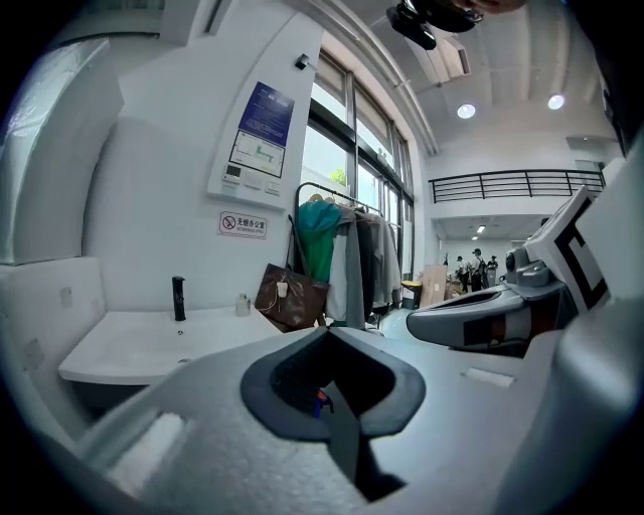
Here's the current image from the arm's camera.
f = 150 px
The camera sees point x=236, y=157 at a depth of 61 cm.
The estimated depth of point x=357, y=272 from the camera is 81 cm.
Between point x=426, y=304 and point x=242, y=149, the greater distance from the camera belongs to point x=426, y=304.
